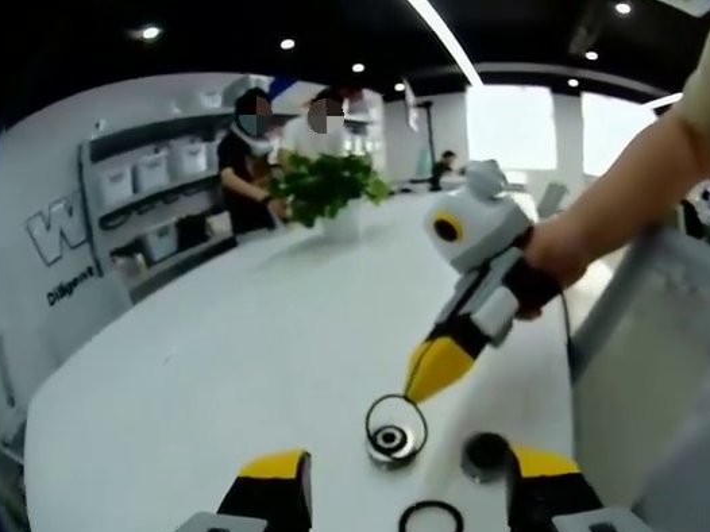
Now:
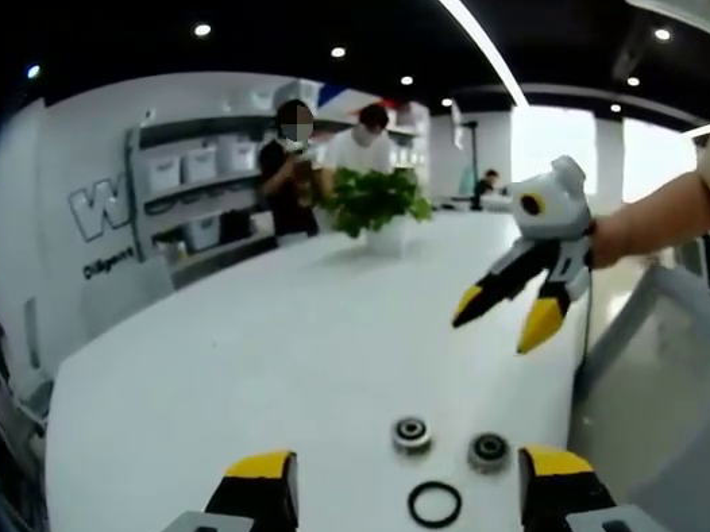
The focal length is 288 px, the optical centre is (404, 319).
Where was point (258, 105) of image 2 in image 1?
[208, 105]
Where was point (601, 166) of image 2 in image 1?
[560, 141]
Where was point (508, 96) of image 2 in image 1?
[462, 76]
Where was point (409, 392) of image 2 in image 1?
[382, 392]
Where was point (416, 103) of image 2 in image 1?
[368, 90]
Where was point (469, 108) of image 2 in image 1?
[423, 91]
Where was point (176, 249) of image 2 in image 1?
[134, 262]
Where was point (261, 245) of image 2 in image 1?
[219, 247]
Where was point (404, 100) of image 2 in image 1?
[356, 88]
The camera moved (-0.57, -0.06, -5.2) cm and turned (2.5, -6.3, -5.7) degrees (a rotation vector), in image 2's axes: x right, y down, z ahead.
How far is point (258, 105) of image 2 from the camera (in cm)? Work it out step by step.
In image 1: (208, 105)
Lens distortion: too large to triangulate
Depth ~ 164.9 cm
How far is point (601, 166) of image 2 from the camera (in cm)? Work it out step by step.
In image 1: (560, 141)
Lens distortion: too large to triangulate
Depth ~ 356.1 cm
